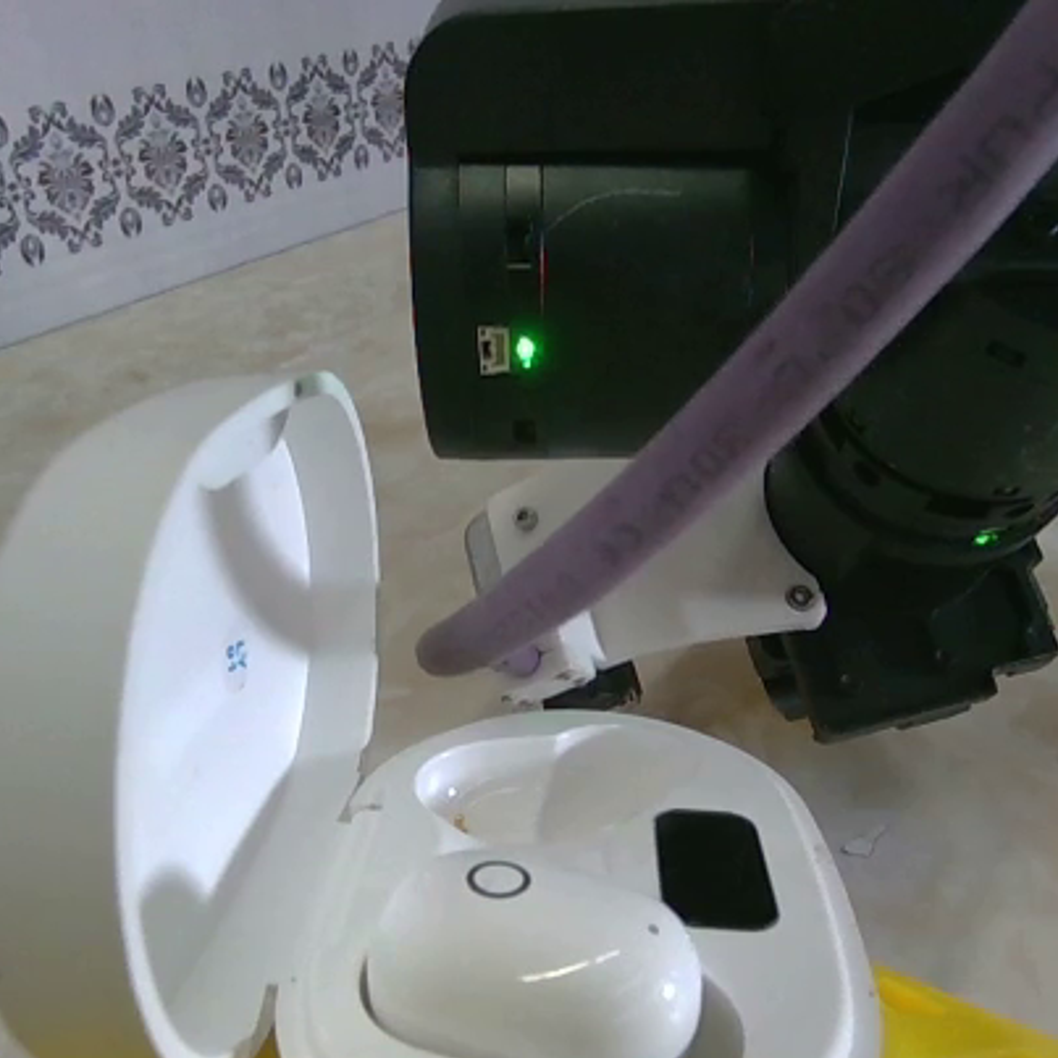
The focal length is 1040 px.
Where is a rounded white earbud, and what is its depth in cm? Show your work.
Location: (513, 959)
Edge pixels: (381, 917), (695, 1027)
Size in pixels = √((695 − 381)² + (1027 − 917)²) = 333 px
Physical size ≈ 2.1 cm
Distance from the camera = focal length × physical size ÷ size in pixels = 1040 × 2.1 ÷ 333 = 6.6 cm
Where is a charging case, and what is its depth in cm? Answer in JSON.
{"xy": [185, 865], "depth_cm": 7.1}
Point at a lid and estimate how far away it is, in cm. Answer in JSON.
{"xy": [93, 812], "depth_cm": 4.5}
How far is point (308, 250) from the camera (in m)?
0.649
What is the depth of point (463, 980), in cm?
6.1
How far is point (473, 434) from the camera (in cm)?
15.8
